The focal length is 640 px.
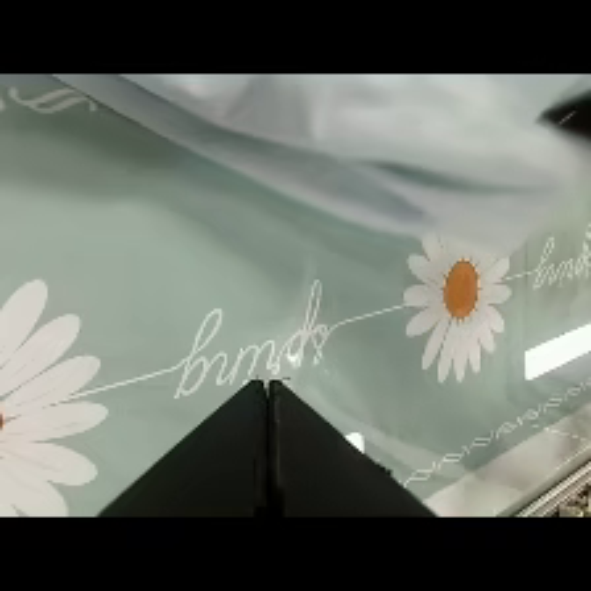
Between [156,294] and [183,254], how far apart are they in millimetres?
22

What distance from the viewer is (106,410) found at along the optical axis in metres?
0.265

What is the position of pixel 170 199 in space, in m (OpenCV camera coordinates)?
(-0.045, -0.046, 0.274)

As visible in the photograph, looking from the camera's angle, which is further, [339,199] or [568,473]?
[568,473]

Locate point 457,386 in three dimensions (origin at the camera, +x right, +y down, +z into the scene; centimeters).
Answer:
(12.2, 5.4, 42.3)

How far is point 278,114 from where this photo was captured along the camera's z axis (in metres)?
0.308

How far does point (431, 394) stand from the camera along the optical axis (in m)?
0.406

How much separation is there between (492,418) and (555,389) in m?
0.092

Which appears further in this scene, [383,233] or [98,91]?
[383,233]

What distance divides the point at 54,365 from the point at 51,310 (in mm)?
22

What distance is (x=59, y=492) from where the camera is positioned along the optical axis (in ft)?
0.838

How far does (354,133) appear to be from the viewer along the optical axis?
1.123 feet

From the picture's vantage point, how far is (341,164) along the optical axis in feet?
1.109

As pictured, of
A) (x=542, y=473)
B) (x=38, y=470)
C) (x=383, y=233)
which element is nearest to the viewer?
(x=38, y=470)

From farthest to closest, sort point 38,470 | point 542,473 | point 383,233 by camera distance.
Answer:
point 542,473 > point 383,233 > point 38,470

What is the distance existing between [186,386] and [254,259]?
0.226 ft

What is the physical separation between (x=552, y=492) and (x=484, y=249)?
0.234m

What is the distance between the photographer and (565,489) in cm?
53.7

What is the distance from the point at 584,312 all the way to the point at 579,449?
0.122 m

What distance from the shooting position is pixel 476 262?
0.425 m

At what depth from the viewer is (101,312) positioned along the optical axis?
0.851 feet

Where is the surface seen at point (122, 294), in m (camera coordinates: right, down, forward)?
(-0.064, -0.005, 0.265)

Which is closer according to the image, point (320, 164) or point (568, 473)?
point (320, 164)
